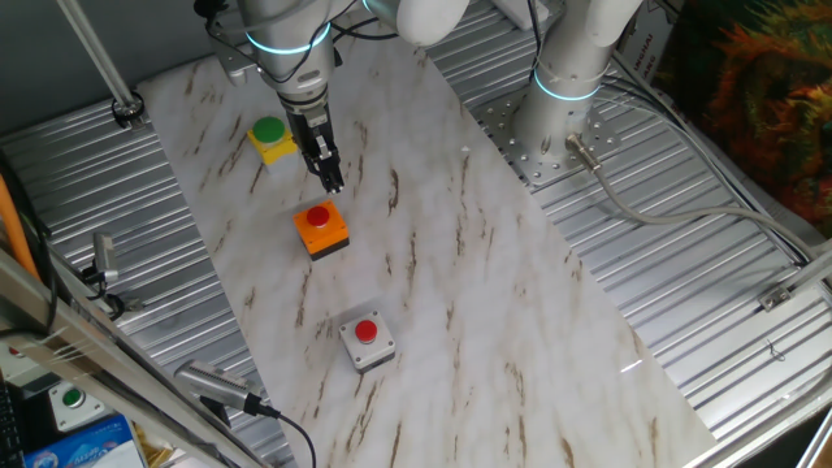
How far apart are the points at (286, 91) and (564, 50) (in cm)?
50.1
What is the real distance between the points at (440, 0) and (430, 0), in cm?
1.2
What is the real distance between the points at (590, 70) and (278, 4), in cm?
60.1
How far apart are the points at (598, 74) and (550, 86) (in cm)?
8.4
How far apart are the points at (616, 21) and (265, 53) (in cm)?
55.8
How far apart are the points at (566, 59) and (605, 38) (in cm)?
7.2
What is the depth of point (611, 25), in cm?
94.2
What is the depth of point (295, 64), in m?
0.71
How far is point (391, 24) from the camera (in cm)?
65.5
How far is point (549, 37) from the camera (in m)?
1.03
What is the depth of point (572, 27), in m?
0.97
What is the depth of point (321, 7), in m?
0.68
